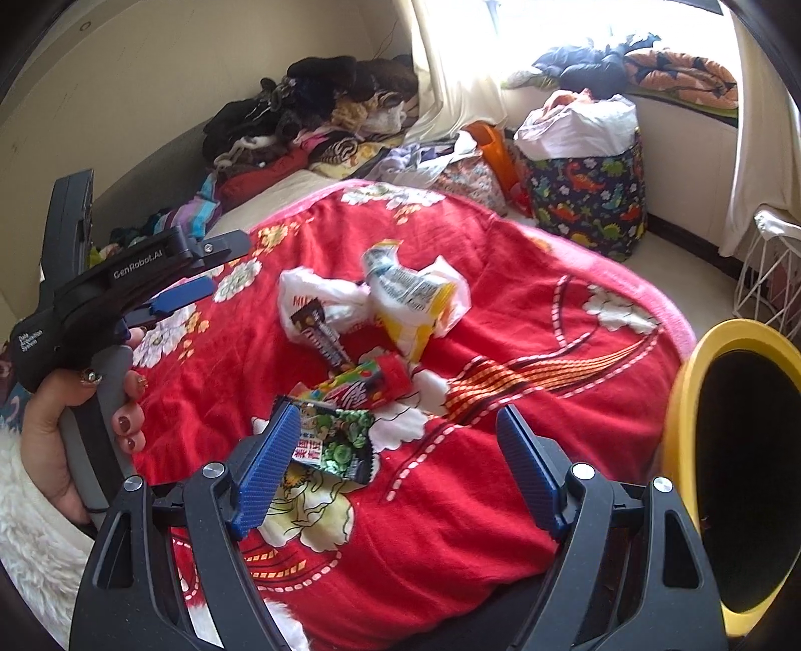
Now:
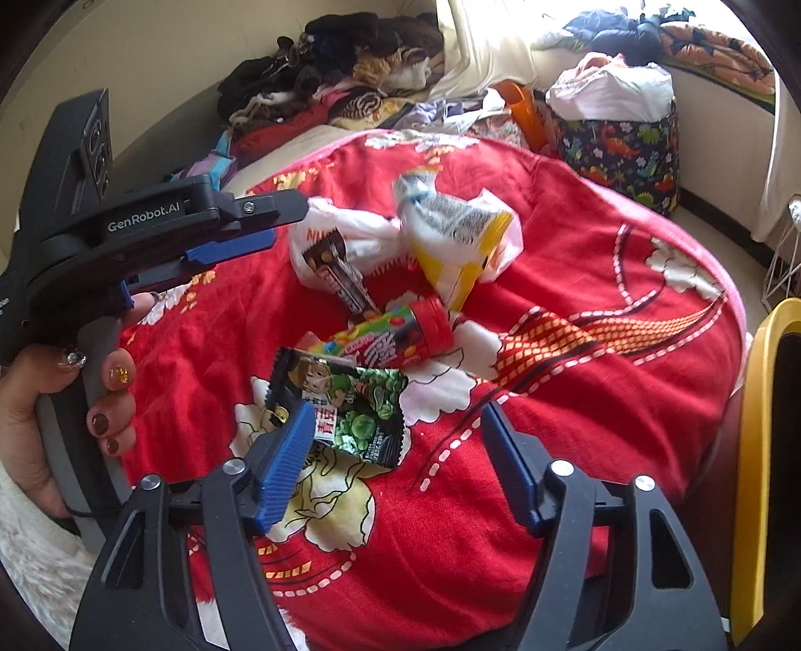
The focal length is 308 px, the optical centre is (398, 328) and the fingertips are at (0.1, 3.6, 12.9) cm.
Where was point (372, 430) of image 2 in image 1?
[349, 456]
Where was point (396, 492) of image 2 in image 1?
[369, 502]
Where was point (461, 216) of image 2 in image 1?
[415, 287]
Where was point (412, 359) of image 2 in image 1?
[380, 402]
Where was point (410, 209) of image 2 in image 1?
[375, 280]
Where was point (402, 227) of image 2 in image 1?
[370, 292]
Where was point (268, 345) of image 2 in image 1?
[264, 391]
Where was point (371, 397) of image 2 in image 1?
[347, 431]
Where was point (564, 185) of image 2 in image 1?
[513, 243]
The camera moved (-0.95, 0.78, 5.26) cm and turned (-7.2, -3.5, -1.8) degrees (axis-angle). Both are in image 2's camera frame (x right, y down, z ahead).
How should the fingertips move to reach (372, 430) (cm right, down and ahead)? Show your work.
Same point in image 1: (349, 456)
Lens distortion: too large to triangulate
Estimated depth ≈ 15.6 cm
Right of the camera ≈ -1.4 cm
Down from the camera ≈ 5.4 cm
From the fingertips = (right, down, depth) - fingertips = (-1.4, 5.4, 15.6) - (0.1, 3.6, 12.9) = (-1.5, 1.8, 2.7) cm
If I closed now, would that point be between the fingertips? no
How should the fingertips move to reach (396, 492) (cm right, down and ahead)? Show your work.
Same point in image 1: (369, 502)
Lens distortion: too large to triangulate
Estimated depth ≈ 13.7 cm
Right of the camera ≈ -0.1 cm
Down from the camera ≈ 8.1 cm
From the fingertips = (right, down, depth) - fingertips = (-0.1, 8.1, 13.7) - (0.1, 3.6, 12.9) = (-0.2, 4.5, 0.8) cm
If I closed now, would that point be between the fingertips? no
